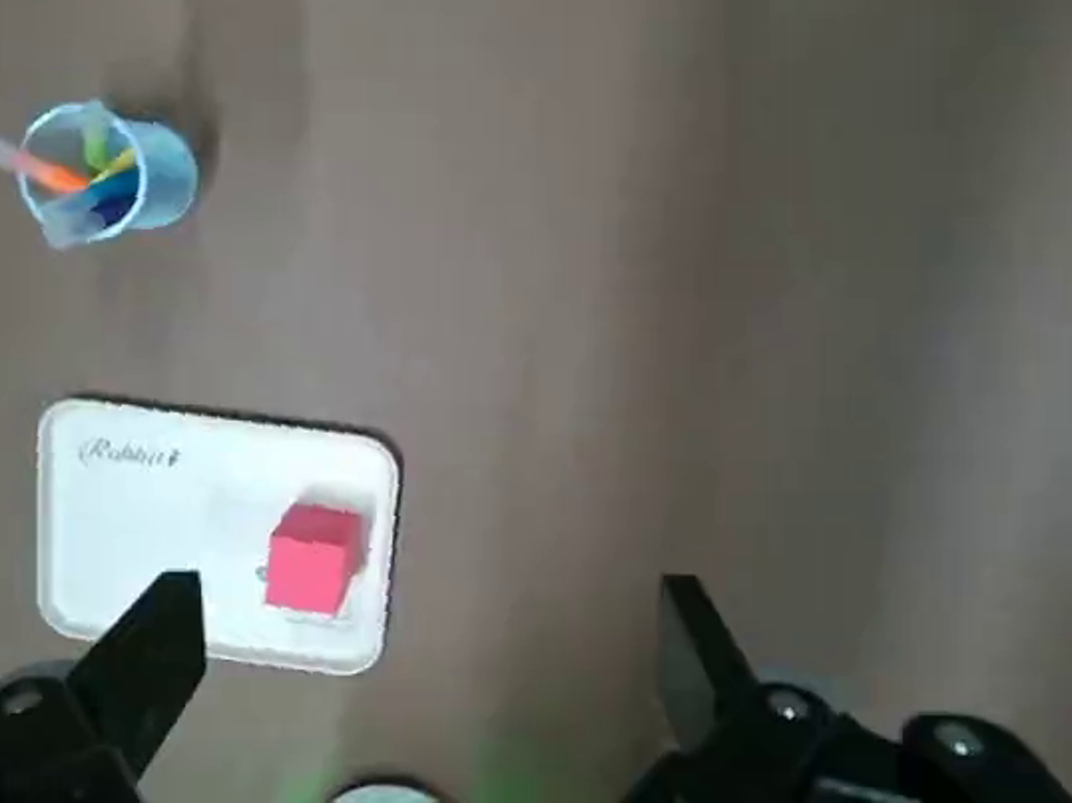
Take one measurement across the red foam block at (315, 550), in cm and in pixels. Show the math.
Real size ≈ 8.6 cm
Opposite edges: (304, 613), (324, 505)
Apparent size = √((324 - 304)² + (613 - 505)²) = 110 px
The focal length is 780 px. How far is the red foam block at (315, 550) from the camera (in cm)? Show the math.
Distance = focal length · real size / apparent size = 780 · 8.6 / 110 = 61.0 cm
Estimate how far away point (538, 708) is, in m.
0.69
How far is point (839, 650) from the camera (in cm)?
66.3
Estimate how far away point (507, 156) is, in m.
0.60
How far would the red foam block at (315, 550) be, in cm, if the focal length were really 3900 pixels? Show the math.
Distance = focal length · real size / apparent size = 3900 · 8.6 / 110 = 304.9 cm
